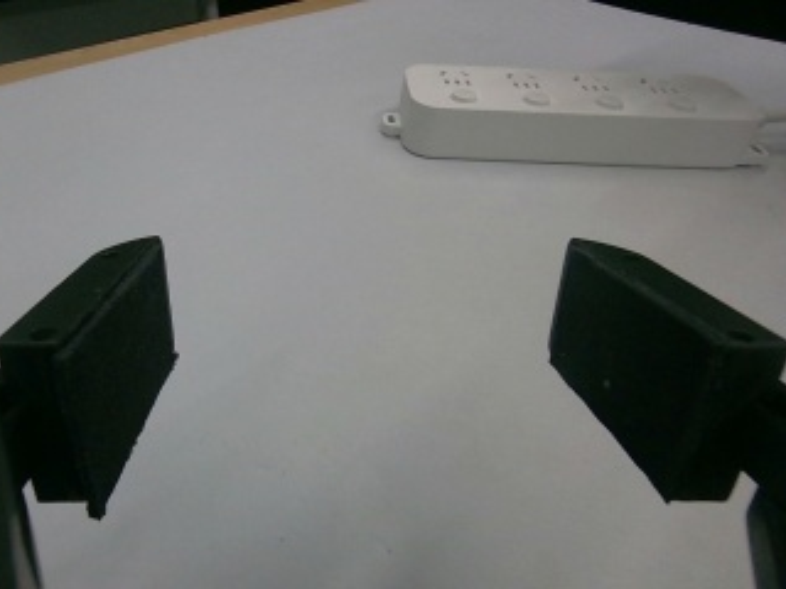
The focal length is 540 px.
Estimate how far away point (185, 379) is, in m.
0.195
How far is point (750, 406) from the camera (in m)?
0.074
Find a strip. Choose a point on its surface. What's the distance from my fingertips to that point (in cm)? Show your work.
Where the fingertips would meet: pixel (374, 304), depth ~ 11.2 cm
Strip: pixel (580, 111), depth ~ 30.2 cm
Ahead = object depth - fingertip depth = 30.2 - 11.2 = 19.0 cm
Right of the fingertips ~ 13.5 cm
Down from the fingertips ~ -10.7 cm
Total distance = sqrt(ahead**2 + right**2 + down**2) = sqrt(19.0**2 + 13.5**2 + (-10.7)**2) = 25.6 cm
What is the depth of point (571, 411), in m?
0.187
